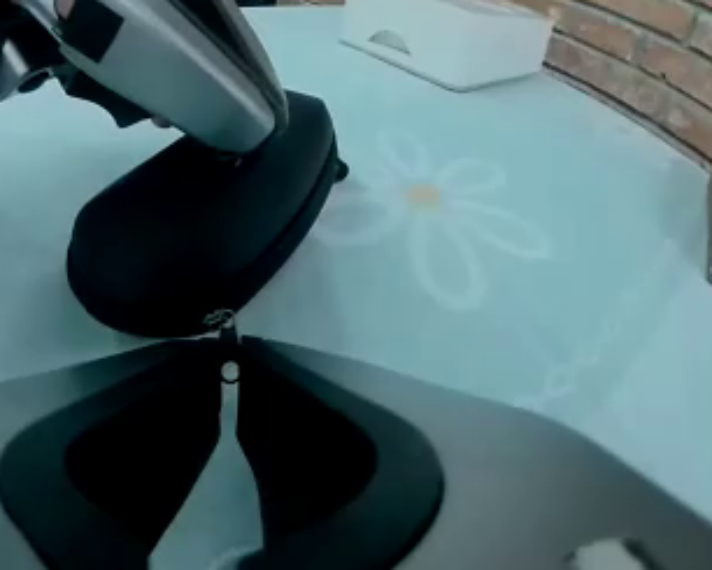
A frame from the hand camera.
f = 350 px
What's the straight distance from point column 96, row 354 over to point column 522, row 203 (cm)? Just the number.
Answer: 25.4
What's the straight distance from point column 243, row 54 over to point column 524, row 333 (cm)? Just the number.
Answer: 16.8
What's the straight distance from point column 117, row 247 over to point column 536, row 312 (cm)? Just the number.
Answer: 18.4
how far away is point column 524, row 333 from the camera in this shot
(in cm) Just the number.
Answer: 17.1
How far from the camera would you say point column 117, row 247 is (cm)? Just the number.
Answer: 9.5
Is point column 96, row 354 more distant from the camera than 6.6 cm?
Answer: yes
